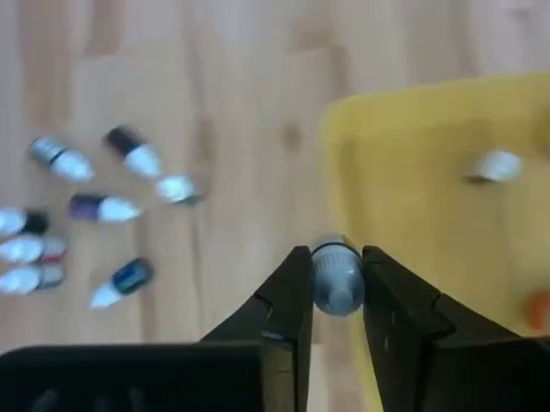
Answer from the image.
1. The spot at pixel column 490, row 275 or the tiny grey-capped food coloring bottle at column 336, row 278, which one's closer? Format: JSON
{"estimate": "tiny grey-capped food coloring bottle at column 336, row 278"}
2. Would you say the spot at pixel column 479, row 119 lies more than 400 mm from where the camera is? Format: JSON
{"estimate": false}
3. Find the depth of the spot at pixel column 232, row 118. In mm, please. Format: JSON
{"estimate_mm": 289}
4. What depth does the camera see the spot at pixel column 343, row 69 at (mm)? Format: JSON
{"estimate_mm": 282}
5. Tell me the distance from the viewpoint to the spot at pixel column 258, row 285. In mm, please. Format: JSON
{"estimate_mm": 276}
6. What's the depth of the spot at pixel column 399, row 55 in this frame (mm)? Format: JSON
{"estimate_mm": 277}
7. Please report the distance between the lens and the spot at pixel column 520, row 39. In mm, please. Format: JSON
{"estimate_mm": 265}
